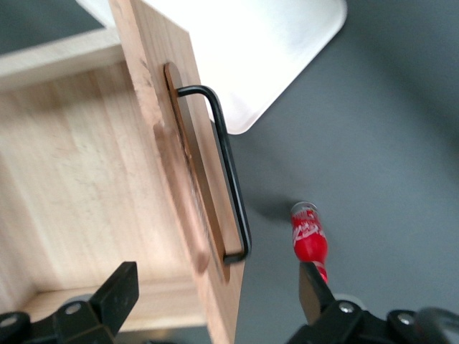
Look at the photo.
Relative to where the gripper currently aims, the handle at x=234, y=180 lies 10 millimeters to the right and 37 millimeters up.
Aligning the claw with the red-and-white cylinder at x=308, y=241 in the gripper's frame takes 120 millimeters to the right and 82 millimeters down.
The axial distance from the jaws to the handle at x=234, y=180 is 80 millimeters.
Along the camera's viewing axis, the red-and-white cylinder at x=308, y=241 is 411 millimeters out.
